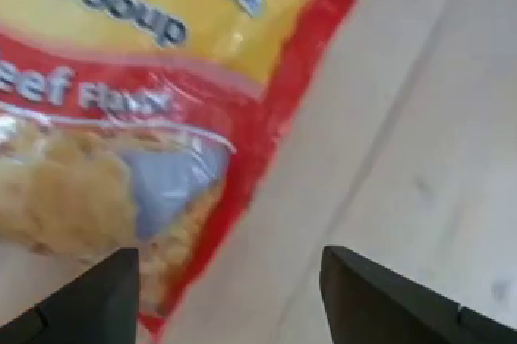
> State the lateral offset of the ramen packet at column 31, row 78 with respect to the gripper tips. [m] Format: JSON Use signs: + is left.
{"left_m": 0.049}
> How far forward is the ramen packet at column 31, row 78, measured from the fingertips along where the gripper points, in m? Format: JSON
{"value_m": 0.018}
